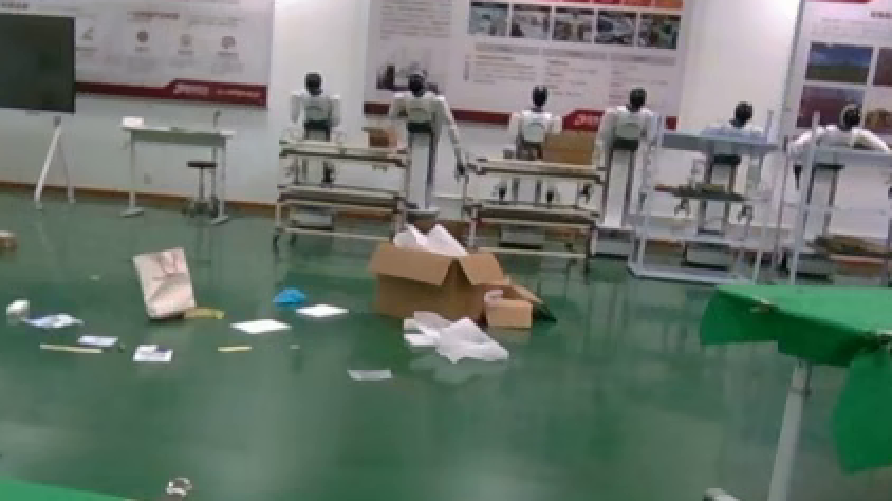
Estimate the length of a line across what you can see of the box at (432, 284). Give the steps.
Physical span ≈ 57.2 cm
Edges: (377, 279), (487, 289)
Apparent span = sqrt((487 - 377)^2 + (289 - 279)^2) = 110 px
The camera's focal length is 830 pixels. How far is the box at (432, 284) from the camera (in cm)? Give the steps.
Depth = focal length * physical span / apparent span = 830 * 57.2 / 110 = 431.6 cm
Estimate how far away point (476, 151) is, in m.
6.411
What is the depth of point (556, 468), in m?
2.793
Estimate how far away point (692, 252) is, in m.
5.788
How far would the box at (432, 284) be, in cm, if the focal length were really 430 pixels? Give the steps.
Depth = focal length * physical span / apparent span = 430 * 57.2 / 110 = 223.6 cm
